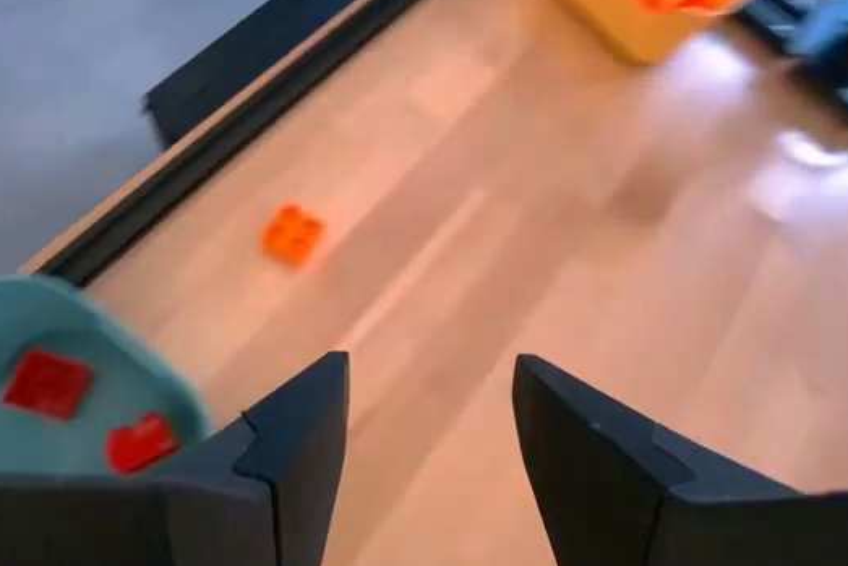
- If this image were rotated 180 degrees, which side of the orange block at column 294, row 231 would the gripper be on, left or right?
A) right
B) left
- B)
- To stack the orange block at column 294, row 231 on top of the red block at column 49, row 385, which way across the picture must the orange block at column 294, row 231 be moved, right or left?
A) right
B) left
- B)
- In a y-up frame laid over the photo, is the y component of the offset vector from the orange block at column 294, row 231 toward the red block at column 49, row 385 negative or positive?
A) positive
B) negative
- B)
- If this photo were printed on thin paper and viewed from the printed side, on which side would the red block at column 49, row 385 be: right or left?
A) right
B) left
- B)
